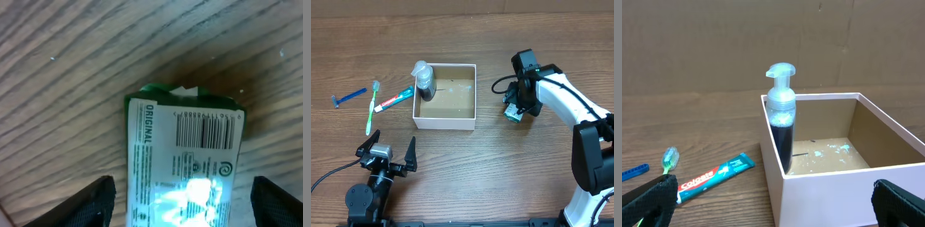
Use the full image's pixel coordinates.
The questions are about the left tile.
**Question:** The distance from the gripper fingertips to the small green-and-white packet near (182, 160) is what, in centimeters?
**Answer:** Distance is 1.6cm.

